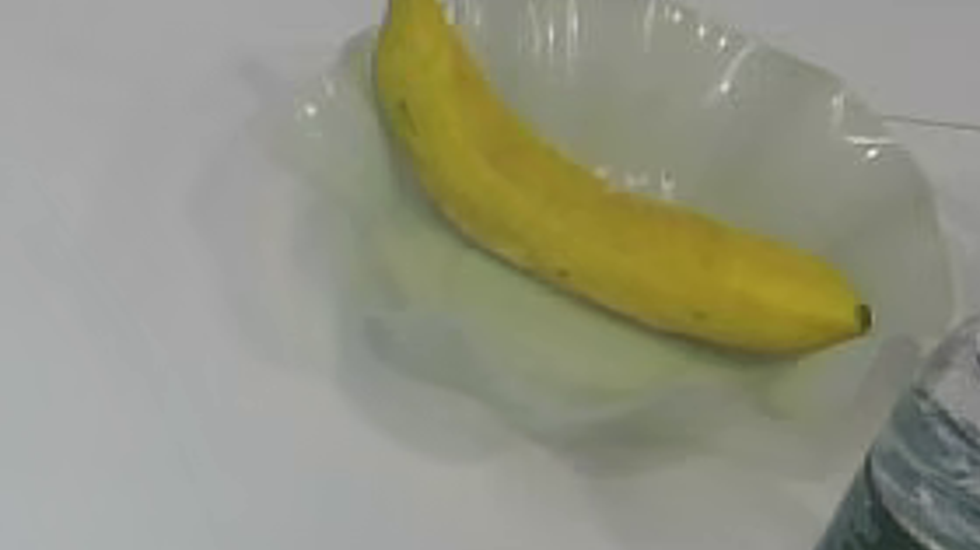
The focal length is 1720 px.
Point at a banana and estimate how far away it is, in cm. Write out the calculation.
Position in the image: (670, 267)
Edges: (381, 27), (770, 352)
Size in the image = sqrt((770 - 381)**2 + (352 - 27)**2) = 507 px
True size ~ 17.0 cm
Distance from the camera = focal length * true size / size in the image = 1720 * 17.0 / 507 = 57.7 cm
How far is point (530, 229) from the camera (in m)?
0.594
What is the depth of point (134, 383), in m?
0.567
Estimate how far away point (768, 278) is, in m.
0.560
